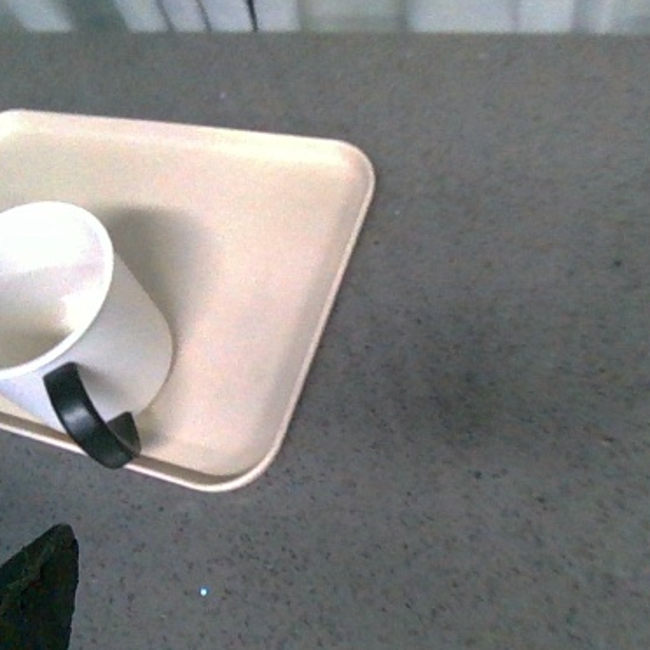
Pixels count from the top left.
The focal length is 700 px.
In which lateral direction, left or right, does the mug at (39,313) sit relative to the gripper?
left
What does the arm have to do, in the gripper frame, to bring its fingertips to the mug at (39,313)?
158 millimetres to the left, 84 millimetres down and 277 millimetres forward
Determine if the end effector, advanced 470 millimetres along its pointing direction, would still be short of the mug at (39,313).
no
